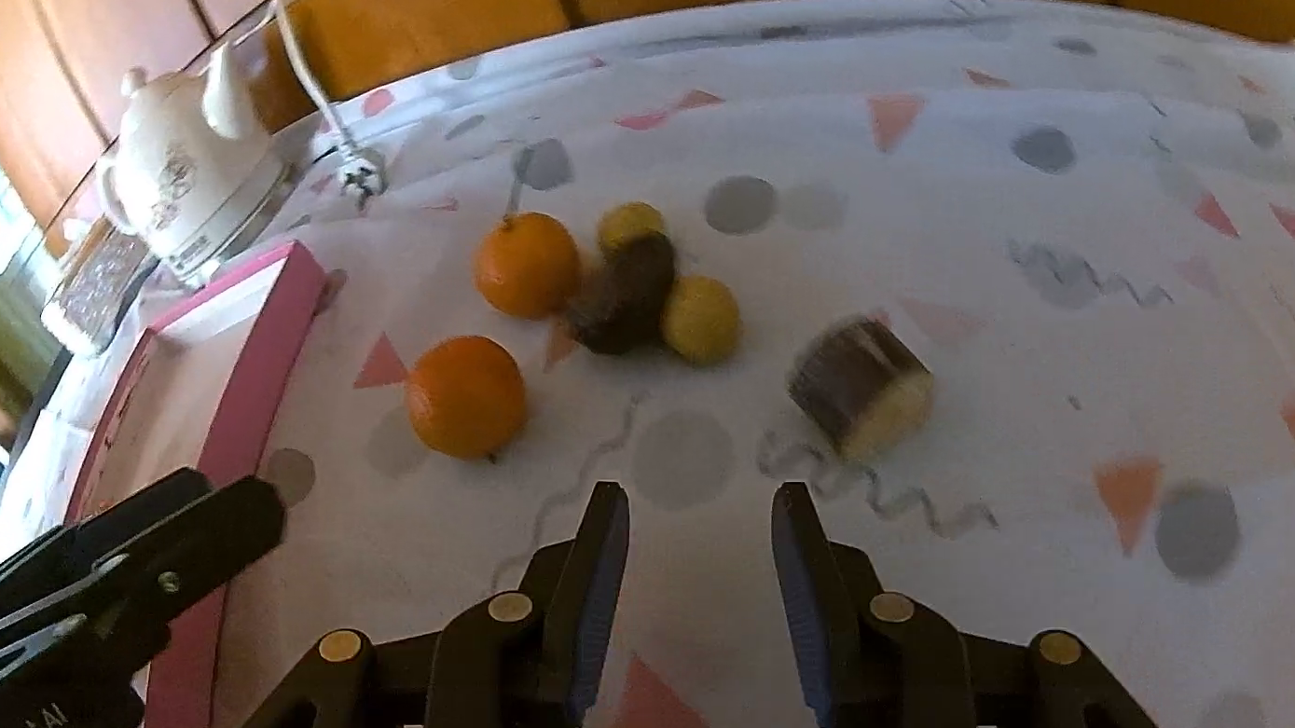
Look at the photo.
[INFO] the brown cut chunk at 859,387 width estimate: 3 centimeters
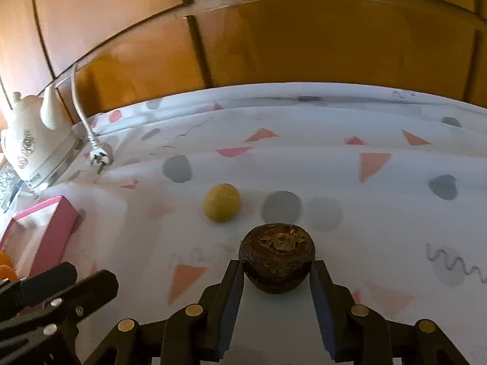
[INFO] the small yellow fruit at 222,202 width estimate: 3 centimeters
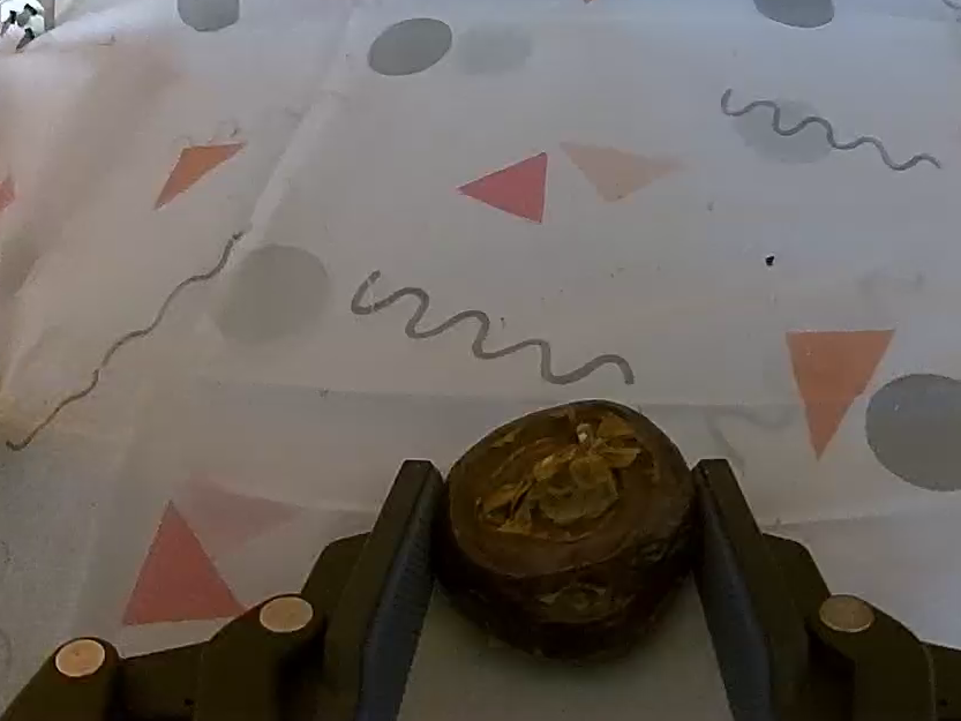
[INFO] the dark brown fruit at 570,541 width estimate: 4 centimeters
